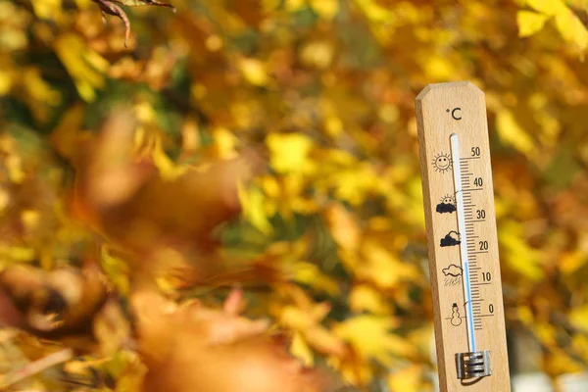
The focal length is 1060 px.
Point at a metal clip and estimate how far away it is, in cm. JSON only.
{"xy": [473, 365], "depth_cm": 55.3}
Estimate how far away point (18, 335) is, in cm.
68.9
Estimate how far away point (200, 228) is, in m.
0.752
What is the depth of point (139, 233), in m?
0.721
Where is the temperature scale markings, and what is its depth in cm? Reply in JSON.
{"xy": [464, 237], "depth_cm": 55.9}
